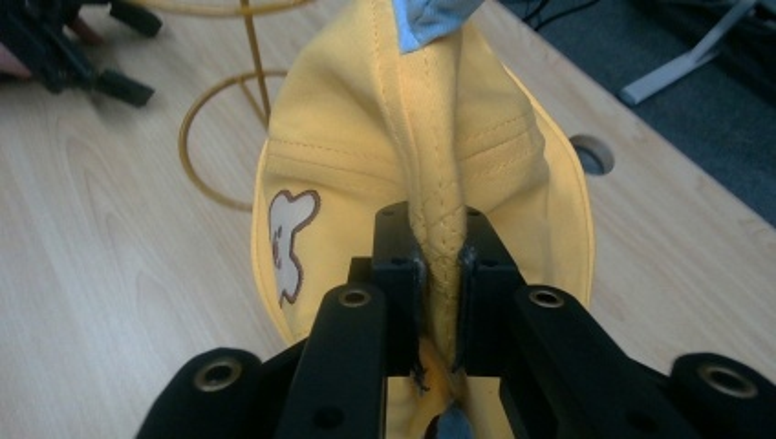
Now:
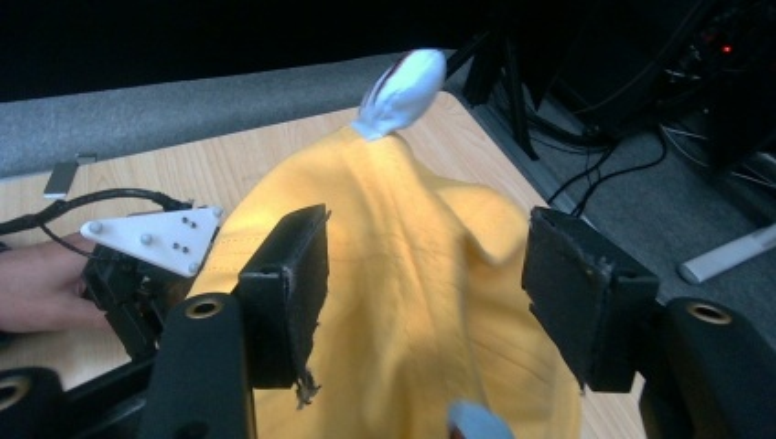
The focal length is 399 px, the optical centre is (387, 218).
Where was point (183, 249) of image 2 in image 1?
out of view
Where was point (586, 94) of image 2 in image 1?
out of view
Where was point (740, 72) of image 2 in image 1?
out of view
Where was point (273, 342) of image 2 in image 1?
on the gripper
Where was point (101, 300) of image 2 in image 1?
out of view
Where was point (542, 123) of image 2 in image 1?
out of view
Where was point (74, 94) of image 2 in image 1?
out of view
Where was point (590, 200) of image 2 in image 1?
hidden
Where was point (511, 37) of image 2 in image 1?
out of view
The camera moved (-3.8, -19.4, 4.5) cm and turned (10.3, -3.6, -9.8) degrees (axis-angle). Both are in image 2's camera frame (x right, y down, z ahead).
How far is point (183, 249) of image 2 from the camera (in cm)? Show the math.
Same point in image 1: out of view, so can't triangulate
Depth ~ 27.4 cm
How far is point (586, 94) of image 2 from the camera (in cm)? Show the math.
Same point in image 1: out of view, so can't triangulate
Depth ~ 137.1 cm
